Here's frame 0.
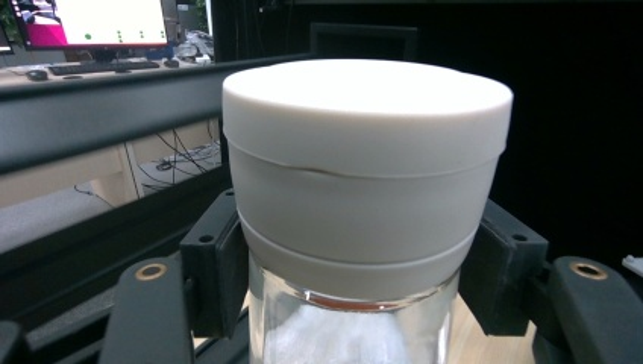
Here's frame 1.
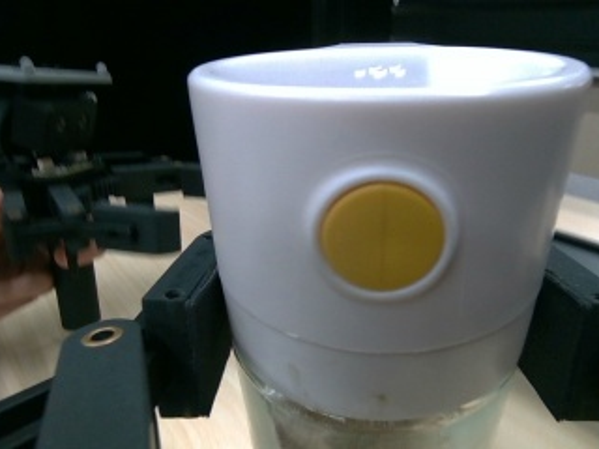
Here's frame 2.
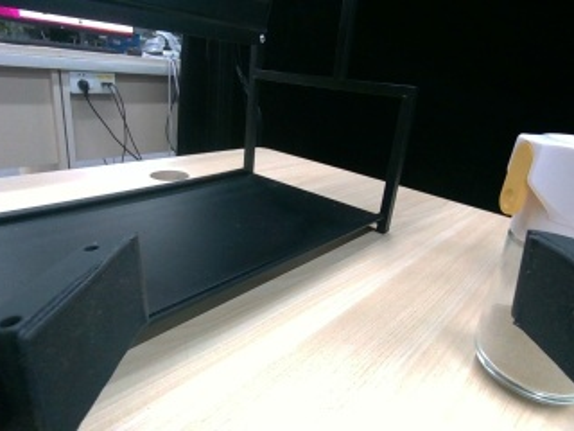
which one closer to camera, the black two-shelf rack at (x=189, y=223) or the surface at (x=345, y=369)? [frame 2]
Pretty sure it's the surface at (x=345, y=369).
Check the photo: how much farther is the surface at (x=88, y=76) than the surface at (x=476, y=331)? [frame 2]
Roughly 1300 mm.
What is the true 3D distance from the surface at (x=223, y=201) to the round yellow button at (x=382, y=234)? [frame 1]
My estimate is 25 mm.
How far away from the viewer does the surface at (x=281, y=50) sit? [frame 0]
About 1374 mm.
